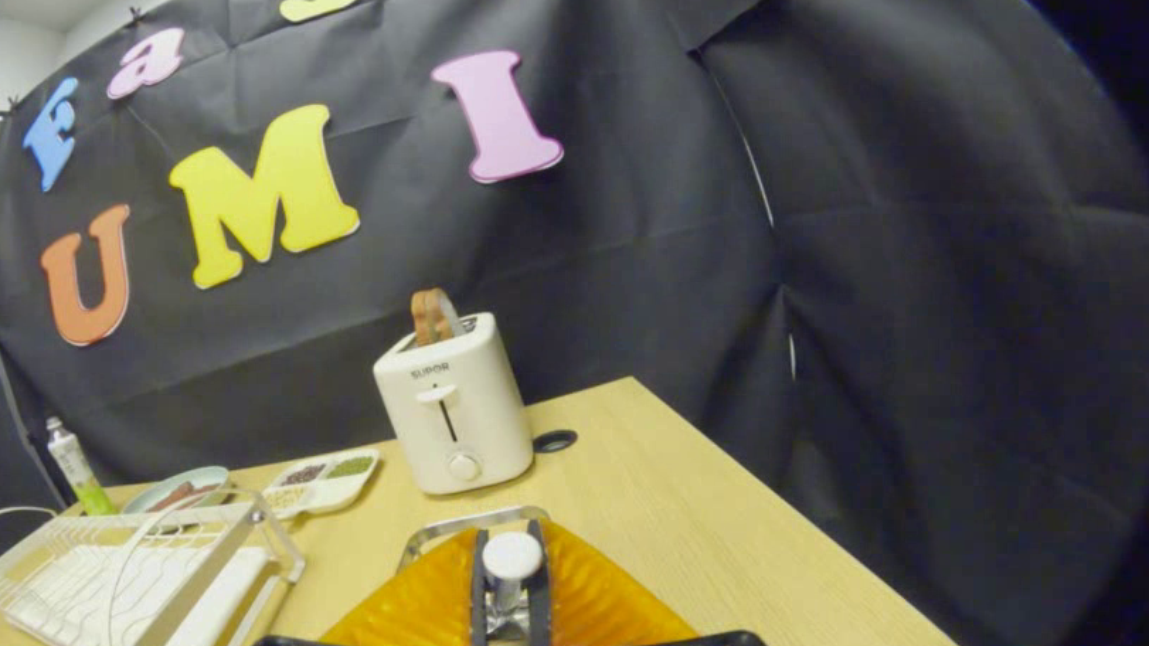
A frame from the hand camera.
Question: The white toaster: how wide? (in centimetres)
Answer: about 12.3 cm

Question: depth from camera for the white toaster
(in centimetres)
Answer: about 39.1 cm

